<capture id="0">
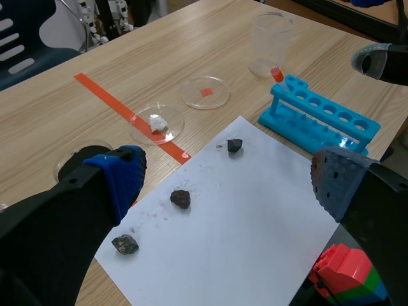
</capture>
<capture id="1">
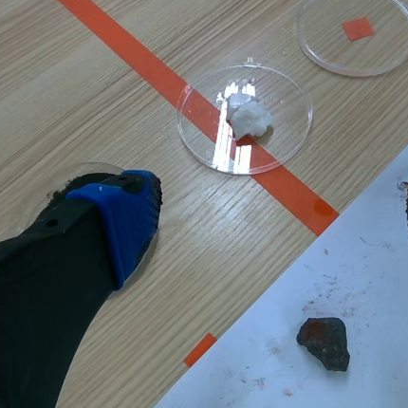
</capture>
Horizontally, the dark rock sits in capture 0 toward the left.
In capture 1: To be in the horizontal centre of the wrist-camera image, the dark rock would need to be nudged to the left.
